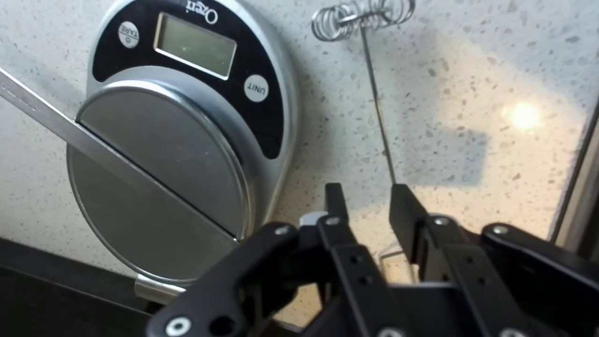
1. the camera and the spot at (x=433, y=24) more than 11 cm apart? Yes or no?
Yes.
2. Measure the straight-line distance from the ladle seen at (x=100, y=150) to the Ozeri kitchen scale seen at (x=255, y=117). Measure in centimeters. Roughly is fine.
11 cm.
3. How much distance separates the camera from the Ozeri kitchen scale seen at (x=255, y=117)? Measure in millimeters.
203 mm.
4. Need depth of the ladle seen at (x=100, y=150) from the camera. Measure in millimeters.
224 mm.
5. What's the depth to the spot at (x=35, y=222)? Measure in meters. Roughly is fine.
0.34 m.
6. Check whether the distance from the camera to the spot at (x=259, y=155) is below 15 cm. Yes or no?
No.
